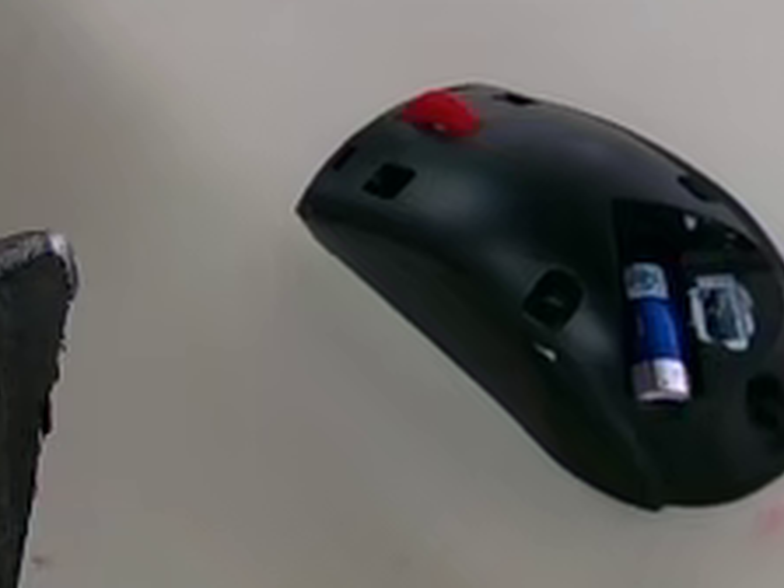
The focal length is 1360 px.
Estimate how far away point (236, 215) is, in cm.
29.2
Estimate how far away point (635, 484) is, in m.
0.22
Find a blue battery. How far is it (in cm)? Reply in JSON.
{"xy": [663, 376], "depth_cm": 22.1}
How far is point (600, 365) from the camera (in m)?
0.22
